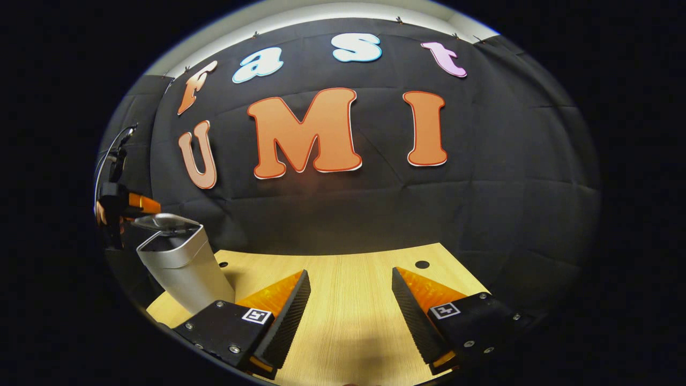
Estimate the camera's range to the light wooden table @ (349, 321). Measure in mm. 323 millimeters
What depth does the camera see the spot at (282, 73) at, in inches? 17.7 inches
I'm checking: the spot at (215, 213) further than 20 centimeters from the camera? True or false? true
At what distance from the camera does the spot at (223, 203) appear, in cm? 58.0 centimeters
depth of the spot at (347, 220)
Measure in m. 0.603 meters
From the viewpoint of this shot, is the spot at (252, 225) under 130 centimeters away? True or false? true
